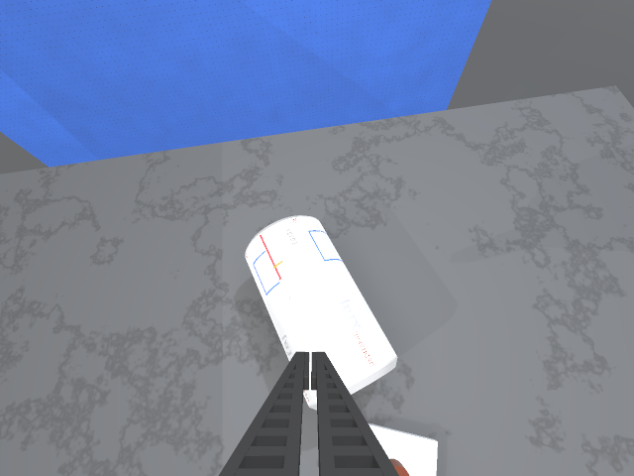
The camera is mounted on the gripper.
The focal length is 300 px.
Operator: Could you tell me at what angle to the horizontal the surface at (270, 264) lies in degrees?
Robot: 29 degrees
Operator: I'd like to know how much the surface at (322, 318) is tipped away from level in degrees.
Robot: 2 degrees
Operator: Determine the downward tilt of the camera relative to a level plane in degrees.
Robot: 65 degrees
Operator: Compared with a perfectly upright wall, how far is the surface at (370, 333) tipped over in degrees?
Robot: 47 degrees
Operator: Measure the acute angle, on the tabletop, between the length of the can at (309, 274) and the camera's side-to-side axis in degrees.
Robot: 63 degrees
